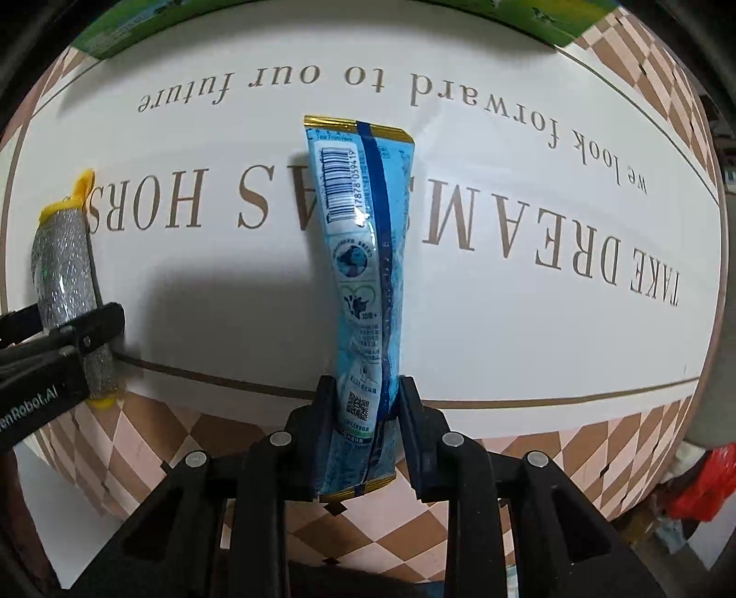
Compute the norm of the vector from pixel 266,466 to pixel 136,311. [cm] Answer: 9.8 centimeters
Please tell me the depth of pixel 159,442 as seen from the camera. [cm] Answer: 11.5 centimeters
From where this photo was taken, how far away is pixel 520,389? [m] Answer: 0.116 meters
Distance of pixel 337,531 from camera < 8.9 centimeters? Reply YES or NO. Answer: NO
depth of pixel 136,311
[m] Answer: 0.101 meters
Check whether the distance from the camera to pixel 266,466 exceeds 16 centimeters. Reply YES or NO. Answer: NO
